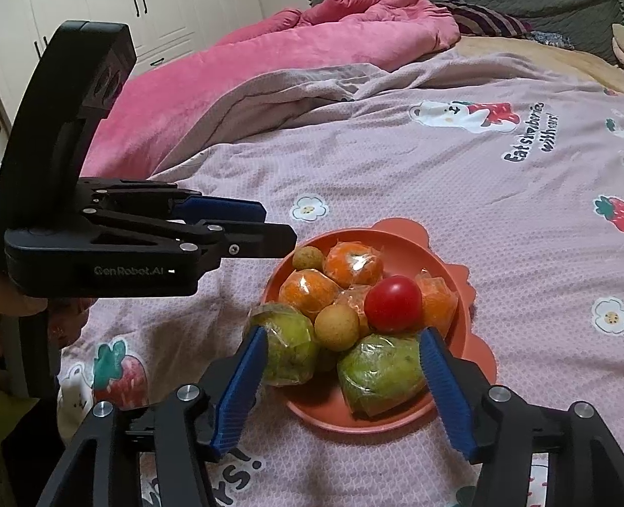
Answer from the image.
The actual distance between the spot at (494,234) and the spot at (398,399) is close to 6.1 inches.
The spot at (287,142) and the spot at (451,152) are 7.7 inches apart.
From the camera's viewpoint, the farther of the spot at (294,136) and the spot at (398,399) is the spot at (294,136).
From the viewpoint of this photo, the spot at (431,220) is 9.7 inches away.
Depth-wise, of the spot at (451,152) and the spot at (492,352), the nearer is the spot at (492,352).
